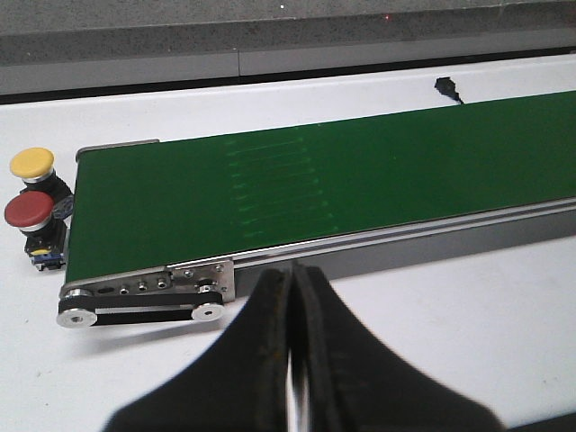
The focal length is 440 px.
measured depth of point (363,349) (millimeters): 78
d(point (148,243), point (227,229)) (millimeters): 65
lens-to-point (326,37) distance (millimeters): 602
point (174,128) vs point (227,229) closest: point (227,229)
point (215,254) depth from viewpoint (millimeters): 363
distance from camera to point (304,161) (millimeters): 439
